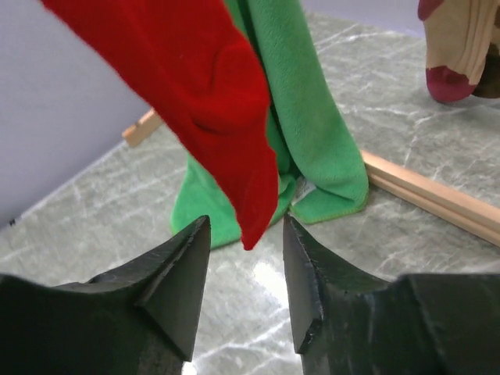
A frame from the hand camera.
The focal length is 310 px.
[INFO] the sock at 457,25 left or right of hand: right
[INFO] the sock at 457,25 ahead of fingertips along the tool axis (inches): 8.2
